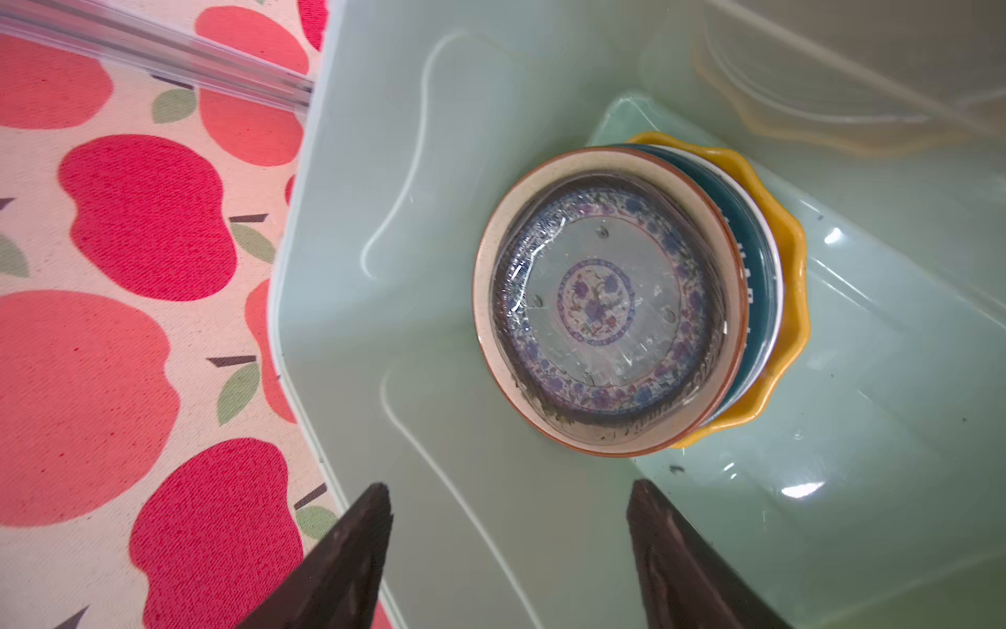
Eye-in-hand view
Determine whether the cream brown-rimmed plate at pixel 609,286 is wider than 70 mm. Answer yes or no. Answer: Yes.
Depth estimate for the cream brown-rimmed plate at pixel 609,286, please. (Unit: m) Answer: 0.230 m, roughly.
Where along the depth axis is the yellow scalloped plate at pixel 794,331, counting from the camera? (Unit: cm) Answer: That's 18.9 cm.
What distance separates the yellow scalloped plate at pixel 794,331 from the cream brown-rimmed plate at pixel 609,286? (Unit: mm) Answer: It comes to 100 mm.
